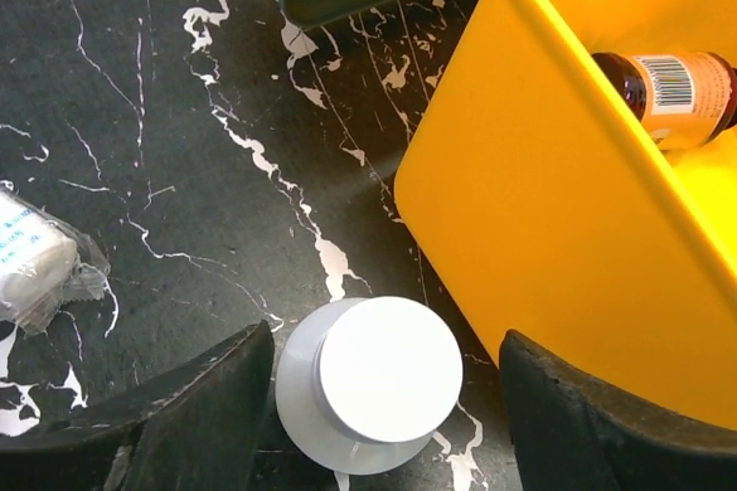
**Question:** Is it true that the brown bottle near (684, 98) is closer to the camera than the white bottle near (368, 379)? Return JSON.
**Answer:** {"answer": "no"}

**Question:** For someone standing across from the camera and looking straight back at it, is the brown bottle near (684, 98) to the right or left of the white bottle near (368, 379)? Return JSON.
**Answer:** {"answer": "left"}

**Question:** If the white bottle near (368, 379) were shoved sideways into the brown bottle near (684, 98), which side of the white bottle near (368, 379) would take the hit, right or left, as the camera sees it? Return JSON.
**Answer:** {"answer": "right"}

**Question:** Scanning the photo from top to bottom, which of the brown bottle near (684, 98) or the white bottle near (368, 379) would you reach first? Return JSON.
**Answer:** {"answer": "the brown bottle"}

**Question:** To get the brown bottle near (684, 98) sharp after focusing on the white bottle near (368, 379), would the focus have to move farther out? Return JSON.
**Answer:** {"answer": "yes"}

